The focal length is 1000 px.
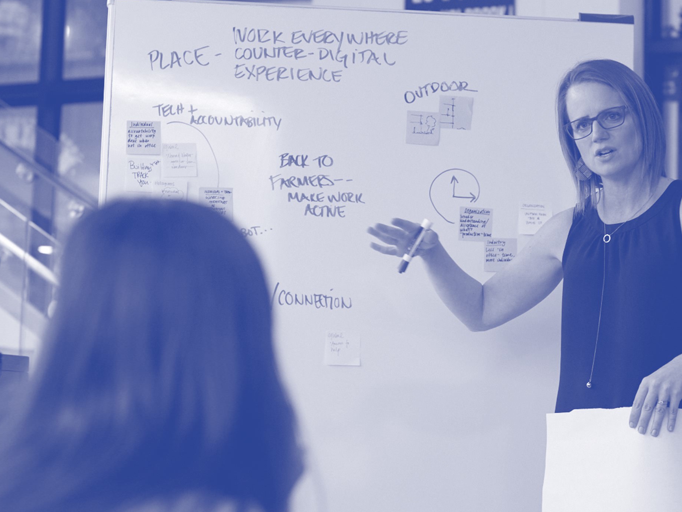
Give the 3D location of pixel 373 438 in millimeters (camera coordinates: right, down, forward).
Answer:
(81, 447, 2447)

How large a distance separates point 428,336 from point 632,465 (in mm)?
722

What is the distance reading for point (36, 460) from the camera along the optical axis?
25.8 inches

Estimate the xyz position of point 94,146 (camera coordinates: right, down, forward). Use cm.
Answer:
(-122, -54, 493)

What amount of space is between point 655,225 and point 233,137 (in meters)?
1.06

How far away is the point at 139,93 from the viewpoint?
99.4 inches

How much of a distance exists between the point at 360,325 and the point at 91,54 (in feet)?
9.97

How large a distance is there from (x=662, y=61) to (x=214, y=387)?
11.2 ft

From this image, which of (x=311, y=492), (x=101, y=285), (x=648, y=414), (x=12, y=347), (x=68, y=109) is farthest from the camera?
(x=68, y=109)

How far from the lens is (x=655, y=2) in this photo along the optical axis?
3692mm

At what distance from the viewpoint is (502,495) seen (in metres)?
2.44

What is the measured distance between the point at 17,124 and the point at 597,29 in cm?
332

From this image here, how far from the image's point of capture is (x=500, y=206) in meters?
2.51

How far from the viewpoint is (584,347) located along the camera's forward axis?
206 cm

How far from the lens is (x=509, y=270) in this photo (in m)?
2.28

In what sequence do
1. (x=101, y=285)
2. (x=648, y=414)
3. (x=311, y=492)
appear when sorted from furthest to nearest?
(x=311, y=492)
(x=648, y=414)
(x=101, y=285)

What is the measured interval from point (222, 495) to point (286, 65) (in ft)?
6.49

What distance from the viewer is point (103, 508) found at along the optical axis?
0.65 m

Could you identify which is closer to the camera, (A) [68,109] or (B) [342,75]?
(B) [342,75]

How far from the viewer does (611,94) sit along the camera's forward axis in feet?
6.82

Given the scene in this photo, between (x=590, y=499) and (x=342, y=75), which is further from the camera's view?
(x=342, y=75)

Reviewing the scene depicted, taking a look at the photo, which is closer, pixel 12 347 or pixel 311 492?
pixel 311 492

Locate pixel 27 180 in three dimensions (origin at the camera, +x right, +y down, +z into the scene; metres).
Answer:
(-1.42, -0.34, 4.50)
